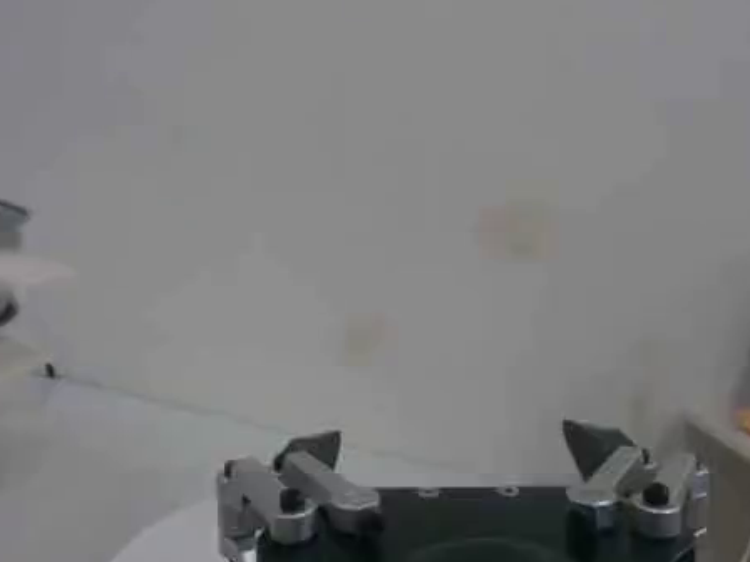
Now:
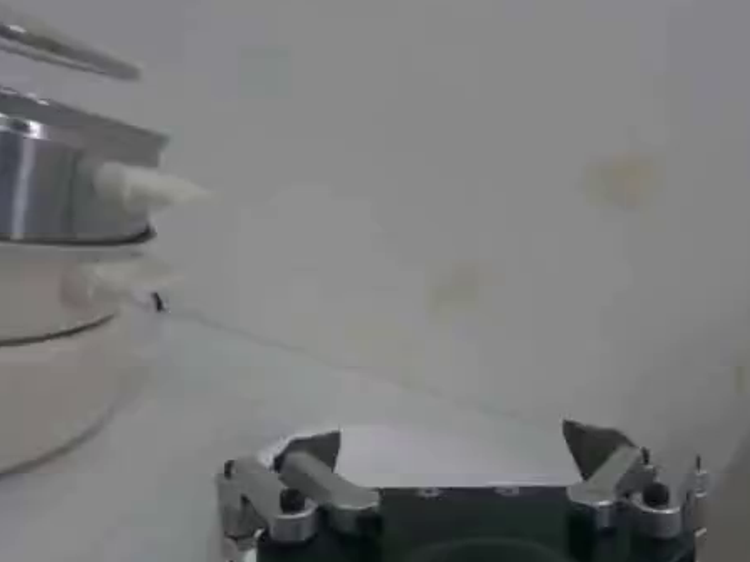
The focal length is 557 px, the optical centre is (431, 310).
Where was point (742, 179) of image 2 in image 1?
[626, 223]
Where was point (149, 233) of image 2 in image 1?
[12, 311]
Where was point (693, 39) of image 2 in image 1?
[572, 95]
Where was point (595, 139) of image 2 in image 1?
[487, 189]
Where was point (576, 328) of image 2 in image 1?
[481, 371]
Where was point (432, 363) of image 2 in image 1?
[341, 415]
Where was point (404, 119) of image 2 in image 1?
[300, 174]
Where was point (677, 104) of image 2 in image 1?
[561, 155]
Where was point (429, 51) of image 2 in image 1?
[322, 107]
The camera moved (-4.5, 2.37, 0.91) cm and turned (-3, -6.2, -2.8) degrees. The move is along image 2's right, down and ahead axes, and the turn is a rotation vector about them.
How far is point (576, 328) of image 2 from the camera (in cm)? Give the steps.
In image 1: (481, 371)
Lens distortion: small
With the camera's turn undone = (481, 371) rotated by (3, 6.2, 2.8) degrees = (540, 346)
Parallax in x = 540 - 576 = -36 px
Pixels from centre = 540 - 431 = 109 px
Depth = (focal length * move right - pixels from centre * move ahead) / parallax = (557 * (-4.5) - 109 * 0.91) / (-36) = (-2506.5 - 99.19) / (-36) = -2605.69 / (-36) = 72.4 cm
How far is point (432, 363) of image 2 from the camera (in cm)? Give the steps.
In image 1: (341, 415)
Lens distortion: small
With the camera's turn undone = (341, 415) rotated by (3, 6.2, 2.8) degrees = (398, 381)
Parallax in x = 398 - 432 = -34 px
Pixels from centre = 398 - 431 = -33 px
Depth = (focal length * move right - pixels from centre * move ahead) / parallax = (557 * (-4.5) - (-33) * 0.91) / (-34) = (-2506.5 - (-30.03)) / (-34) = -2476.47 / (-34) = 72.8 cm
